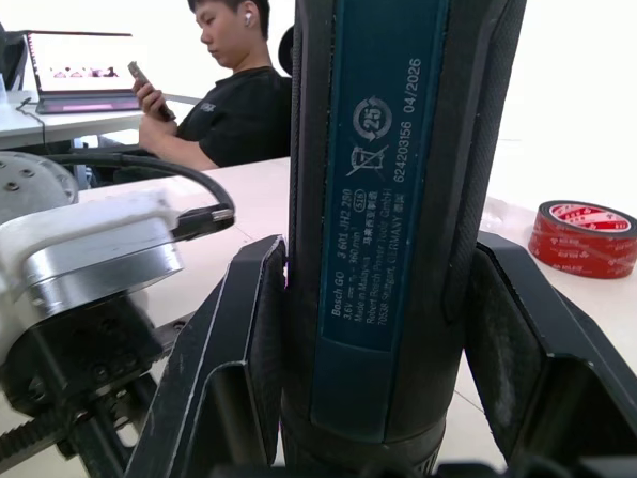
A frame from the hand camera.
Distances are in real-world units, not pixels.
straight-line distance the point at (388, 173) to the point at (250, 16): 102 cm
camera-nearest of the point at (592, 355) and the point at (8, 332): the point at (592, 355)
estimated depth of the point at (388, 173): 6 cm
